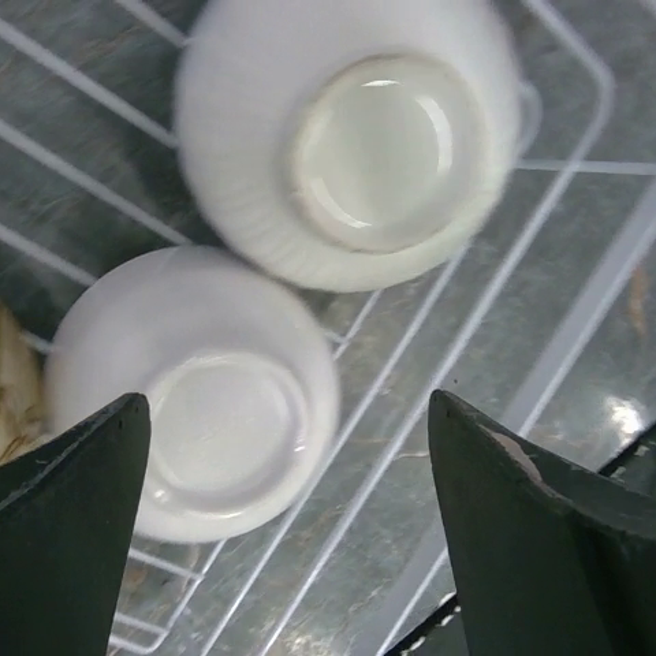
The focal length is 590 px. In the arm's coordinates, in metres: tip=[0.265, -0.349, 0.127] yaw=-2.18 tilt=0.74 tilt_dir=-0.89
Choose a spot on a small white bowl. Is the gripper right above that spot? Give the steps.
Small white bowl: at (185, 331)
Where the gripper would land: (256, 367)
Gap right in the picture ~ -0.021 m
Gap up in the picture ~ 0.012 m
Picture right, in the arm's axes = (cos(yaw), sin(yaw)) = (cos(-2.18), sin(-2.18)) = (-0.572, -0.820)
Picture up, in the arm's axes = (-sin(yaw), cos(yaw)) = (0.820, -0.572)
Move = gap right * picture right + gap up * picture up = -0.021 * (-0.572, -0.820) + 0.012 * (0.820, -0.572) = (0.022, 0.010) m
New position = tip + move = (0.265, -0.349) + (0.022, 0.010) = (0.287, -0.339) m
Distance to move = sqrt(0.022**2 + 0.010**2) = 0.024 m
Lined up (within 0.02 m)? 0.024 >= 0.02, so no
